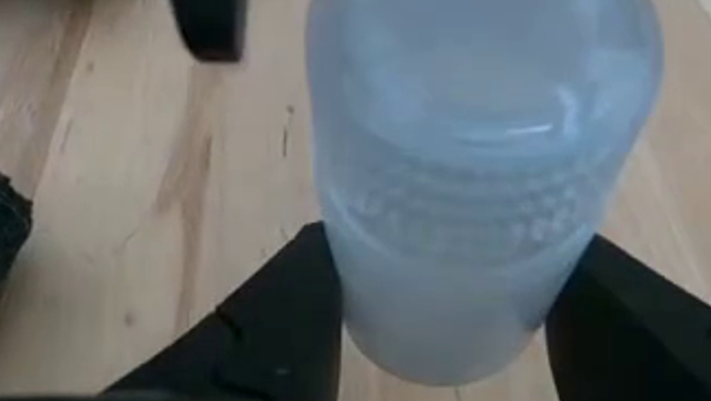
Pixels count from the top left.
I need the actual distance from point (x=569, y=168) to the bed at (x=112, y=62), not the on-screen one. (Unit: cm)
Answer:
not in this picture
Is there a small white round bottle in view?
Answer:
yes
depth of point (x=1, y=302)
(Unit: cm)
Answer:
18 centimetres
Report the point-to-point distance between point (x=566, y=186) and point (x=113, y=369). (Unit: cm)
Answer:
14 centimetres
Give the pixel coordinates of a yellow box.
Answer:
no yellow box in view
